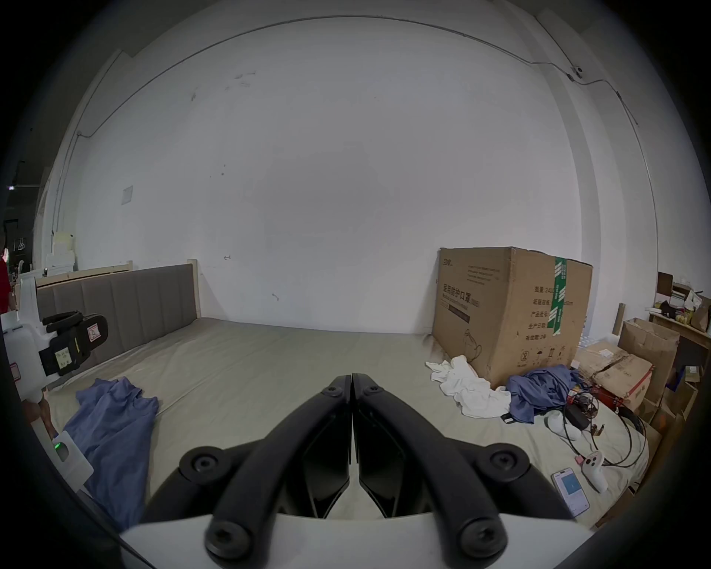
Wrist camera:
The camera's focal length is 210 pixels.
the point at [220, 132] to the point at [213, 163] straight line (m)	0.25
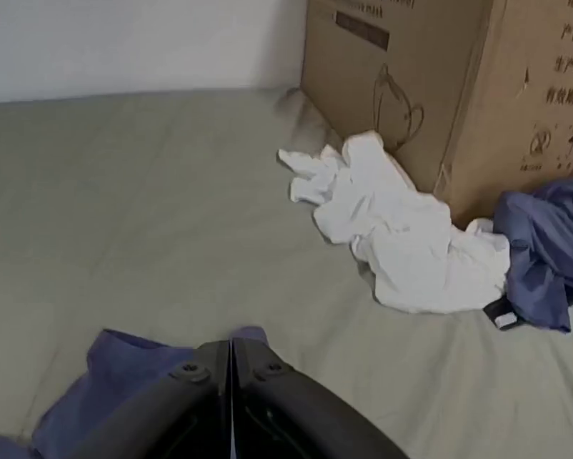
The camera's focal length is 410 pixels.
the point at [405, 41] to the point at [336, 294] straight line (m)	0.36
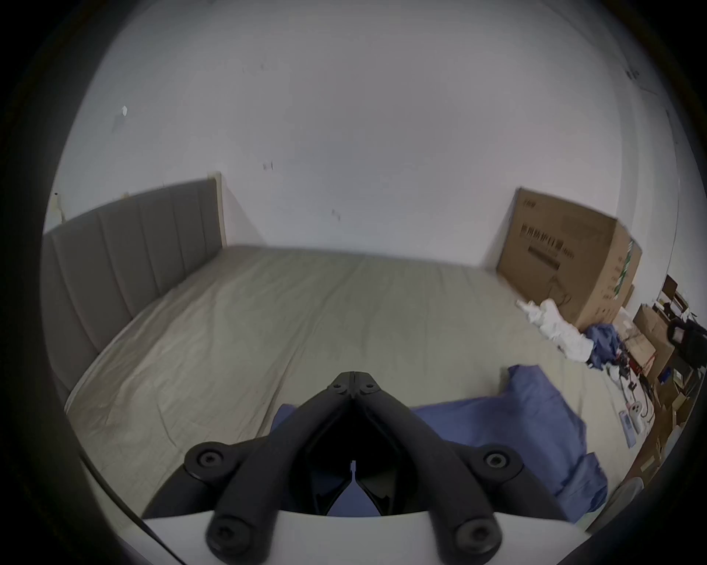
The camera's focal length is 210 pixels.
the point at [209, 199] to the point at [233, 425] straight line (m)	0.91
